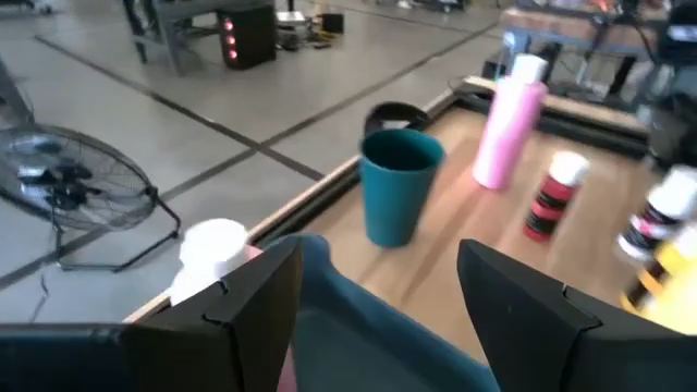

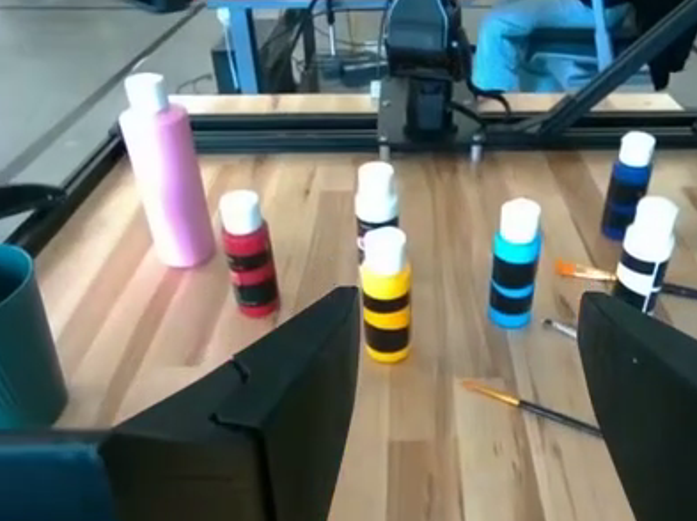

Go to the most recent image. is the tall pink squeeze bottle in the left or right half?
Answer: left
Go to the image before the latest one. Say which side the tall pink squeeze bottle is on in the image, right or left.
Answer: right
